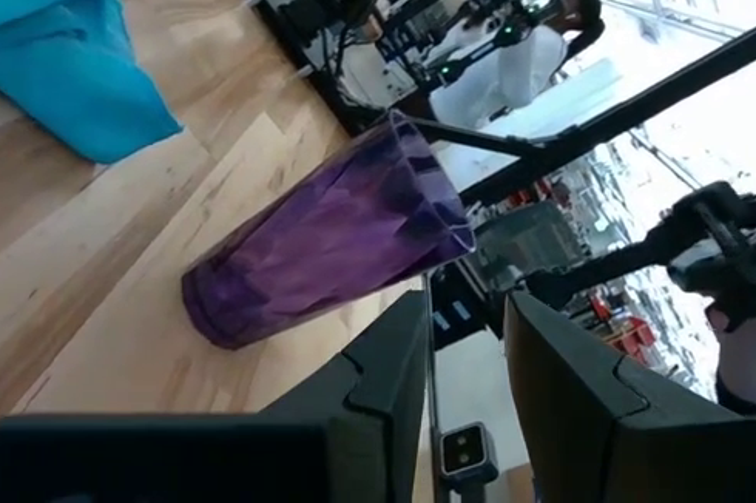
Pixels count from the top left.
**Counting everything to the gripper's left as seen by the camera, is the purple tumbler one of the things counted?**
Yes

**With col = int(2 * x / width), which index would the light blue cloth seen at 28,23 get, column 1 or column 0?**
Column 0

